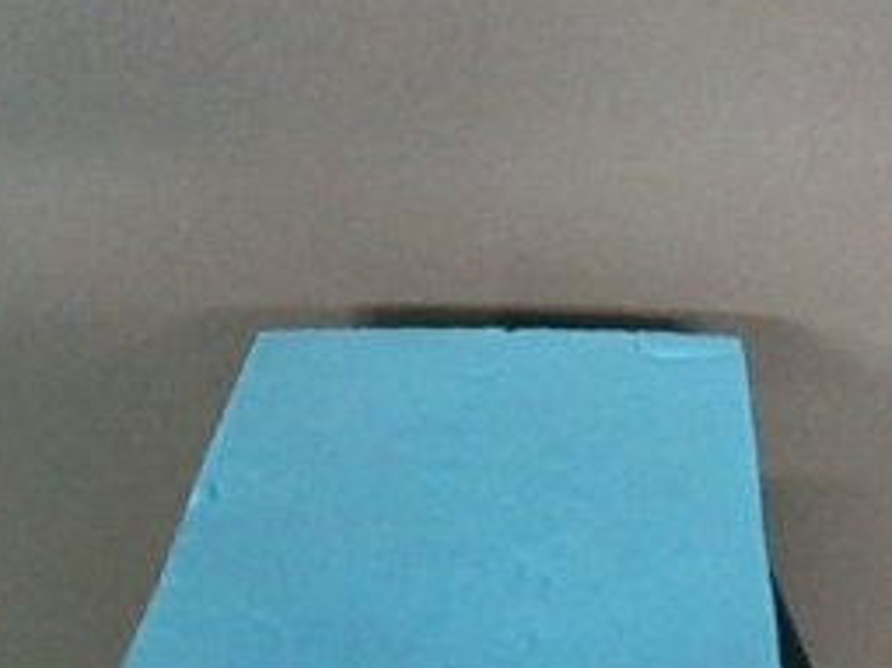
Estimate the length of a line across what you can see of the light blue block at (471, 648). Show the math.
Real size ~ 5.6 cm
Edge pixels: (134, 648), (778, 648)
Size in pixels = 778 - 134 = 644 px
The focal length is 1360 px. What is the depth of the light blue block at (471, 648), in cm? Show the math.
Distance = focal length * real size / size in pixels = 1360 * 5.6 / 644 = 11.8 cm
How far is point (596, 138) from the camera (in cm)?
17.5
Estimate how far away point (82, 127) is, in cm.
18.3
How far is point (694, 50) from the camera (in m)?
0.17
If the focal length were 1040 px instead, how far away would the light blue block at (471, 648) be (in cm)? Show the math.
Distance = focal length * real size / size in pixels = 1040 * 5.6 / 644 = 9.0 cm
